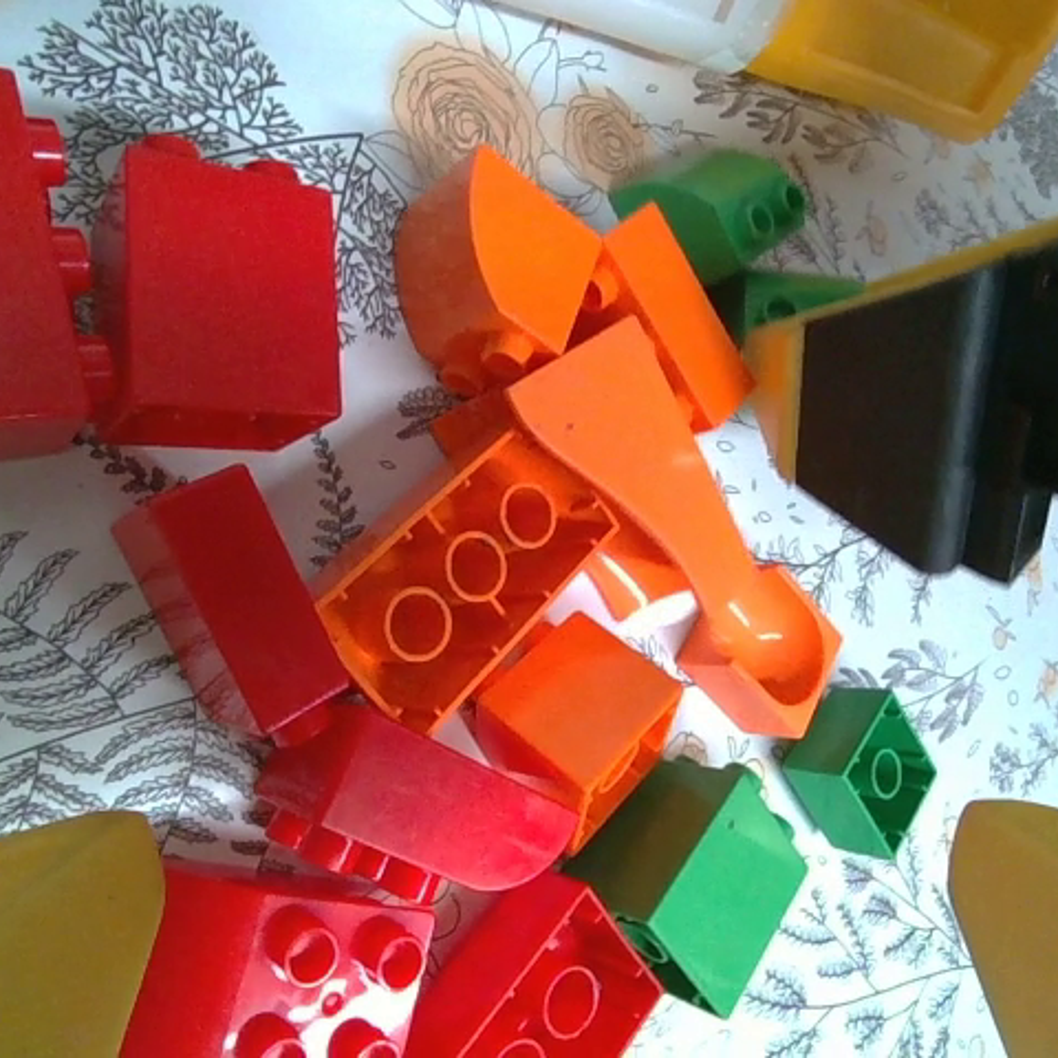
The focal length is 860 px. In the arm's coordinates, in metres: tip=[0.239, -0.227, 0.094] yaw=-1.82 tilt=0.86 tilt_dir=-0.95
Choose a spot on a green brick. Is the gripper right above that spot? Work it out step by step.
Green brick: pixel (697, 882)
Spot straight below the gripper: (365, 797)
Error right in the picture: about 0.073 m
Error up in the picture: about -0.023 m
Picture right, in the arm's axes = (cos(yaw), sin(yaw)) = (cos(-1.82), sin(-1.82)) = (-0.247, -0.969)
Picture up, in the arm's axes = (-sin(yaw), cos(yaw)) = (0.969, -0.247)
Move = error right * picture right + error up * picture up = 0.073 * (-0.247, -0.969) + (-0.023) * (0.969, -0.247) = (-0.040, -0.065) m
Goal = tip + move = (0.239, -0.227) + (-0.040, -0.065) = (0.199, -0.292) m
Length of the move = sqrt((-0.040)^2 + (-0.065)^2) = 0.076 m
Lined up (within 0.02 m)? 0.076 >= 0.02, so no
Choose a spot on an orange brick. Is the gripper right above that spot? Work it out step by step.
Orange brick: pixel (466, 585)
Spot straight below the gripper: (365, 797)
Error right in the picture: about 0.025 m
Error up in the picture: about 0.035 m
Picture right, in the arm's axes = (cos(yaw), sin(yaw)) = (cos(-1.82), sin(-1.82)) = (-0.247, -0.969)
Picture up, in the arm's axes = (-sin(yaw), cos(yaw)) = (0.969, -0.247)
Move = error right * picture right + error up * picture up = 0.025 * (-0.247, -0.969) + 0.035 * (0.969, -0.247) = (0.028, -0.033) m
Goal = tip + move = (0.239, -0.227) + (0.028, -0.033) = (0.267, -0.260) m
Length of the move = sqrt(0.028^2 + (-0.033)^2) = 0.043 m
Lined up (within 0.02 m)? 0.043 >= 0.02, so no
